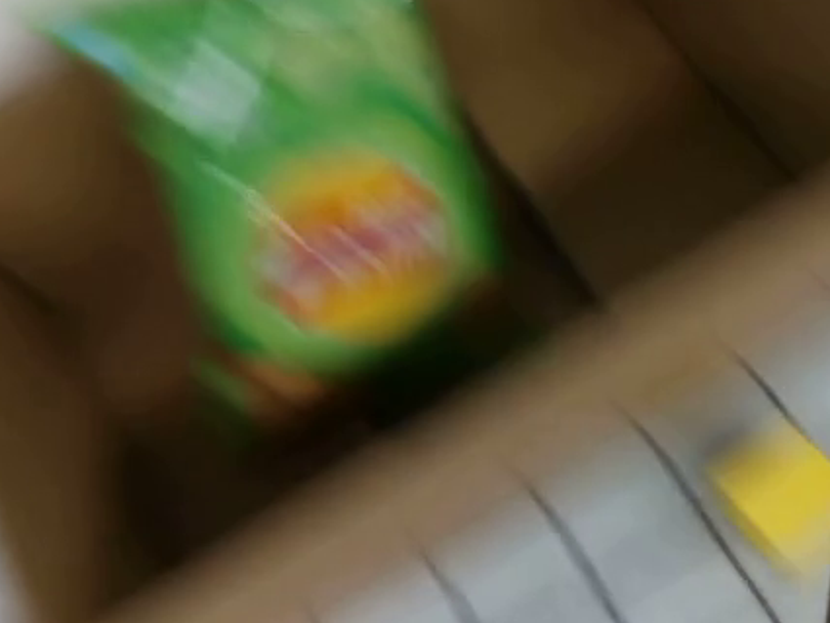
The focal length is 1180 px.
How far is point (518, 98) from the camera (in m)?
0.56
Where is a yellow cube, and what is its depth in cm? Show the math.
Pixel: (786, 489)
Opposite edges: (747, 536), (827, 455)
Span in the image = sqrt((827 - 747)^2 + (536 - 455)^2) = 114 px
True span ≈ 4.1 cm
Depth = focal length * true span / span in the image = 1180 * 4.1 / 114 = 42.4 cm
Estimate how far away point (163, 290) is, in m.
0.56
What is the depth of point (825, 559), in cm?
45.1
